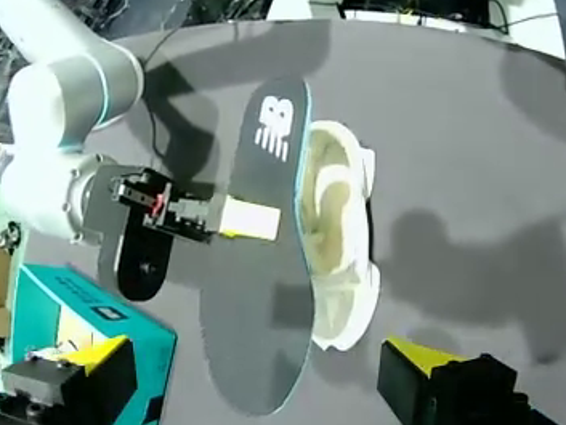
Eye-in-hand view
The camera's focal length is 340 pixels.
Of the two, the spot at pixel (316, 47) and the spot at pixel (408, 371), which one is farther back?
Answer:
The spot at pixel (316, 47)
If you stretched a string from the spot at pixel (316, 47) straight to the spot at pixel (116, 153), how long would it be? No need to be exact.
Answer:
48 centimeters
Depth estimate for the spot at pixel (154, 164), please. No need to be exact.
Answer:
63 centimeters
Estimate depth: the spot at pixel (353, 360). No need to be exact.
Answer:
43 centimeters
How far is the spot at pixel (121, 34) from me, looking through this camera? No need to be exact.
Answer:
201 centimeters
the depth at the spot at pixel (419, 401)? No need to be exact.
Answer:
7 centimeters
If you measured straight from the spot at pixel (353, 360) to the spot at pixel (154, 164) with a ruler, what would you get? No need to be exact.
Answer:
50 centimeters
